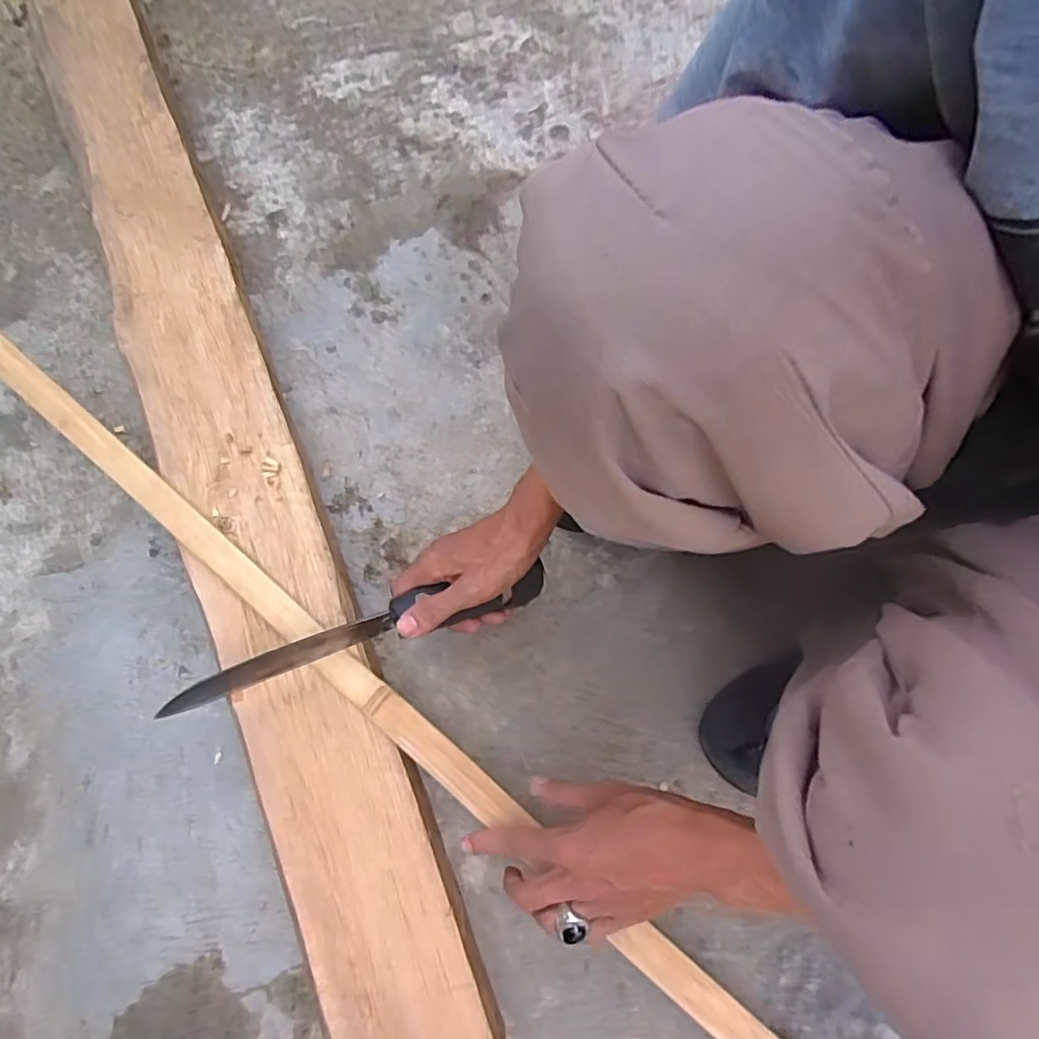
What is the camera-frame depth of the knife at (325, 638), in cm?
49.7
